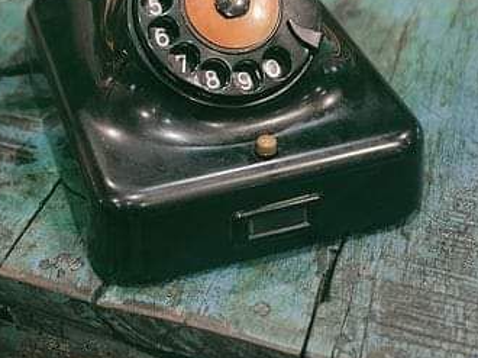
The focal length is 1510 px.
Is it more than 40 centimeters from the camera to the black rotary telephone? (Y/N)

Y

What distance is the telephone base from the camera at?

60.3 centimeters

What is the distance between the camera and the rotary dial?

63.5 centimeters

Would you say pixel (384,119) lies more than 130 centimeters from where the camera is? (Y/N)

N

